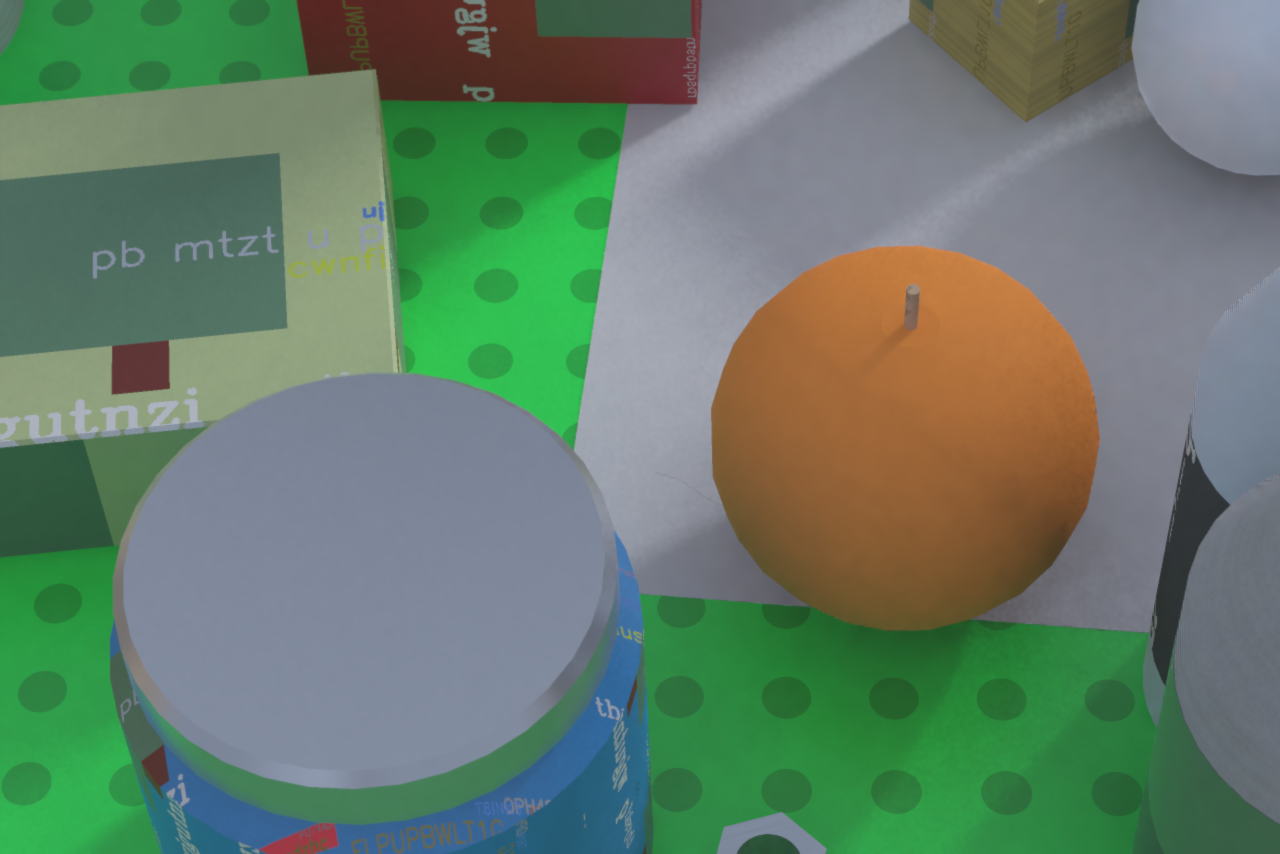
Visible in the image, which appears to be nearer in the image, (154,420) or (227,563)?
(227,563)

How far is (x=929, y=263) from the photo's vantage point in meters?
0.56

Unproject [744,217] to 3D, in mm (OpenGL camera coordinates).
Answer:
(23, 46, -657)

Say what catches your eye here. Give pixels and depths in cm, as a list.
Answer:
- jar [382, 633]: 47.9 cm

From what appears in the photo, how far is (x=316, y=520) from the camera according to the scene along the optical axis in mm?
492

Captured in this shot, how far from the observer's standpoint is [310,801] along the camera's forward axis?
18.42 inches

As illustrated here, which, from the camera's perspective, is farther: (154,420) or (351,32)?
(351,32)

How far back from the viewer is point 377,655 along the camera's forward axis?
47.6 cm

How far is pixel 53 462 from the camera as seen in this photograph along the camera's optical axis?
584mm

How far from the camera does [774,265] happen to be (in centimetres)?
64.8

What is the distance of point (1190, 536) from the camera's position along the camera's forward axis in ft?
1.73

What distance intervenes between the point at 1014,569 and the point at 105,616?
18.0 cm

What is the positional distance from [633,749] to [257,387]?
123 mm

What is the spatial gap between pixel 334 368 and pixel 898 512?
118 millimetres

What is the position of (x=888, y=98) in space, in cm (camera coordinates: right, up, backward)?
(5.6, 7.4, -67.7)

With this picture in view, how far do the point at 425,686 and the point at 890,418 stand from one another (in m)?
0.11

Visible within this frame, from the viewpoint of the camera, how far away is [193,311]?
1.958 ft
